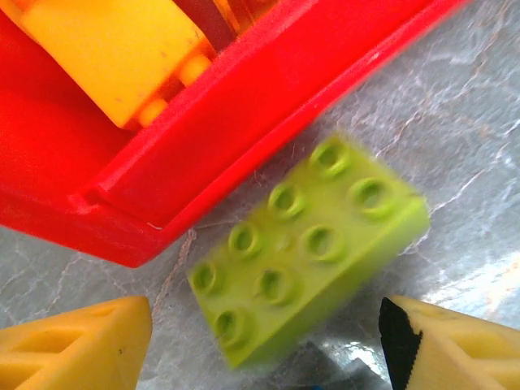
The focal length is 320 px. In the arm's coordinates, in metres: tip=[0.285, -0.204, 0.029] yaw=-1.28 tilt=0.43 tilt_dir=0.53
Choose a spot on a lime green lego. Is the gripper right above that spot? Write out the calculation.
Lime green lego: pixel (340, 217)
Going straight down, the gripper lands at: (260, 314)
Gap right in the image ≈ 0.022 m
Gap up in the image ≈ 0.030 m
Image right, in the arm's axes = (cos(yaw), sin(yaw)) = (cos(-1.28), sin(-1.28)) = (0.287, -0.958)
Image up, in the arm's axes = (-sin(yaw), cos(yaw)) = (0.958, 0.287)
Move = gap right · image right + gap up · image up = 0.022 · (0.287, -0.958) + 0.030 · (0.958, 0.287) = (0.035, -0.012) m
Target = tip + move = (0.285, -0.204) + (0.035, -0.012) = (0.320, -0.216) m
Length of the move = √(0.035² + (-0.012)²) = 0.037 m
Lined up (within 0.02 m)? 0.037 ≥ 0.02, so no
